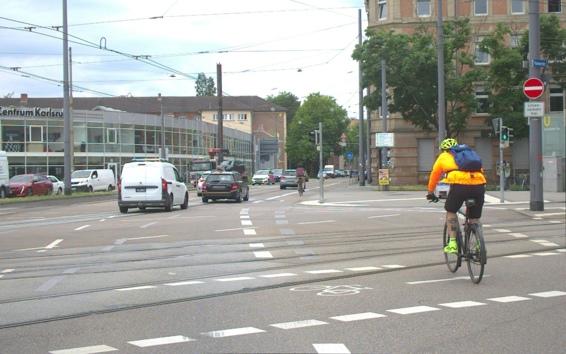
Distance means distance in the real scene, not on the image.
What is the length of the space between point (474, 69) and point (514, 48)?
6240mm

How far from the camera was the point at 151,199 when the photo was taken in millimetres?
34325

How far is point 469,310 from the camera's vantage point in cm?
1003

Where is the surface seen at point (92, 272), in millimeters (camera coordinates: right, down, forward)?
(-2538, 1322, 13599)

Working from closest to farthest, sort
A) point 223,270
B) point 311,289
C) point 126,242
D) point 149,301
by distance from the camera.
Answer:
point 149,301 < point 311,289 < point 223,270 < point 126,242

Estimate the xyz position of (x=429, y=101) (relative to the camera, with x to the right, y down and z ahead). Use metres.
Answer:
(9.43, -4.53, 64.07)

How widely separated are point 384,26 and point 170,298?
211ft

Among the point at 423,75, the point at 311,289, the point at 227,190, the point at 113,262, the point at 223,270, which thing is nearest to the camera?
the point at 311,289

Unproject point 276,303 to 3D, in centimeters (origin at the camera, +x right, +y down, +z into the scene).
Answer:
(-5, 130, 1018)

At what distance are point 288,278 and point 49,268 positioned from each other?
12.6 feet

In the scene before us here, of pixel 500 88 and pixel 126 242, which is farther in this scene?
pixel 500 88

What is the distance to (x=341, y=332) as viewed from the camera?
28.5 ft

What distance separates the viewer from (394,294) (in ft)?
36.1

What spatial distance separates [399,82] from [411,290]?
5325 cm

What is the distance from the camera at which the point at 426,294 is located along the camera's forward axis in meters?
11.1

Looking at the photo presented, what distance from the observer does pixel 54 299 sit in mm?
10961

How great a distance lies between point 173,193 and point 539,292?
24.1m

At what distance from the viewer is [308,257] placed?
15.7m

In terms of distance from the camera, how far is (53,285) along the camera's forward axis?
11.9 m

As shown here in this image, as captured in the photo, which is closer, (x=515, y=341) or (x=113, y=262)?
(x=515, y=341)

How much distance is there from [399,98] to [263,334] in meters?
58.0

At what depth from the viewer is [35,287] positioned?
1170 centimetres

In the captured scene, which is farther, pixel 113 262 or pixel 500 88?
pixel 500 88
